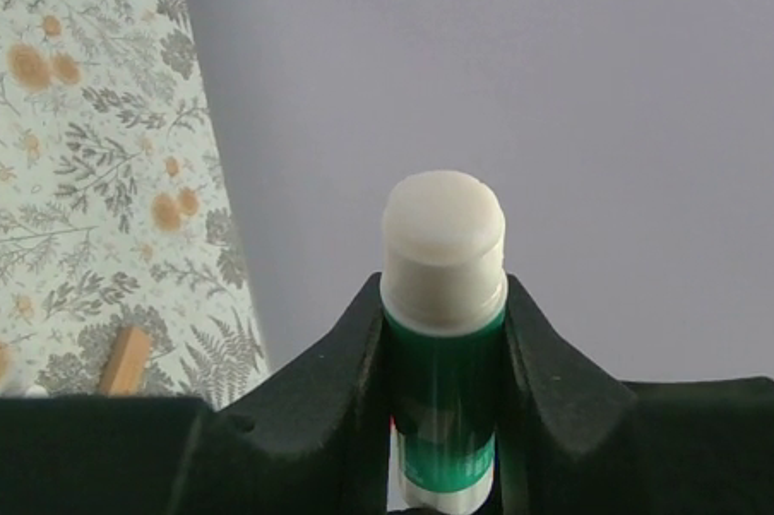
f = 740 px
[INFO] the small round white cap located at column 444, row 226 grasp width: 17 millimetres.
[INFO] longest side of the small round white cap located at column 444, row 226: 24 millimetres.
